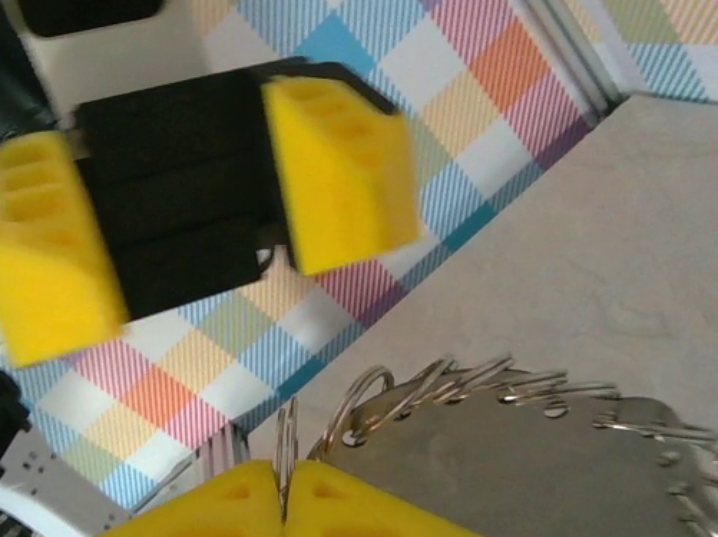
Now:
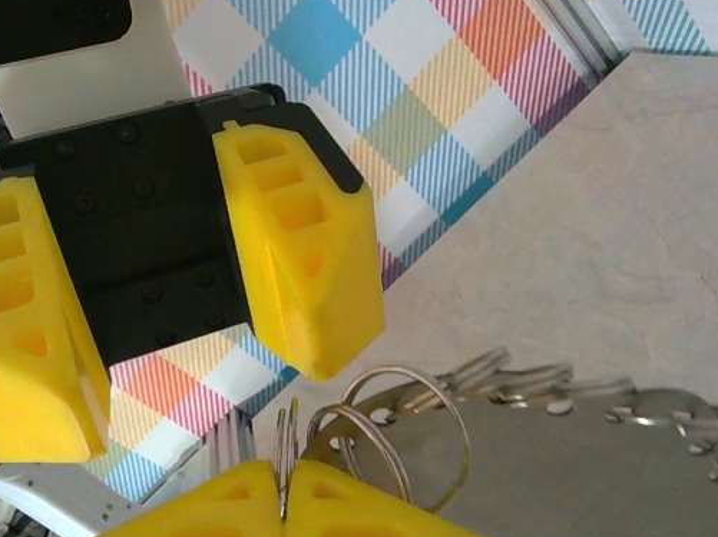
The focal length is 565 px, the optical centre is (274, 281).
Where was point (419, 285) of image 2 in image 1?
[421, 309]
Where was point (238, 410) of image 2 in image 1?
[233, 425]
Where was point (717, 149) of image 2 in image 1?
[717, 194]
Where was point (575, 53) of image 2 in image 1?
[578, 92]
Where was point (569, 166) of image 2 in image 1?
[572, 201]
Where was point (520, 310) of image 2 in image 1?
[525, 339]
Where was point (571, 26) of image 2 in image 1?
[575, 66]
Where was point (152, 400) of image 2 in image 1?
[148, 411]
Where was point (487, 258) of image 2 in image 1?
[491, 286]
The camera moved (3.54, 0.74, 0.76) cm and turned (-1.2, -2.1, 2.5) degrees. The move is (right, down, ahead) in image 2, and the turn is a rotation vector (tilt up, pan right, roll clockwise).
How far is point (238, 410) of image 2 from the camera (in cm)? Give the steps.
In image 1: (233, 425)
Lens distortion: small
Corrected for the turn = (233, 425) rotated by (1.2, 2.1, -2.5) degrees = (260, 413)
Parallax in x = 260 - 238 = 22 px
Pixels from centre = 260 - 274 = -14 px
Depth = (focal length * move right - pixels from centre * move ahead) / parallax = (565 * 3.54 - (-14) * 0.76) / 22 = (2000.1 - (-10.64)) / 22 = 2010.74 / 22 = 91.4 cm
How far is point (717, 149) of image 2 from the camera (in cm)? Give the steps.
In image 1: (717, 194)
Lens distortion: small
Corrected for the turn = (717, 194) rotated by (1.2, 2.1, -2.5) degrees = (749, 159)
Parallax in x = 749 - 717 = 32 px
Pixels from centre = 749 - 274 = 475 px
Depth = (focal length * move right - pixels from centre * move ahead) / parallax = (565 * 3.54 - 475 * 0.76) / 32 = (2000.1 - 361) / 32 = 1639.1 / 32 = 51.2 cm
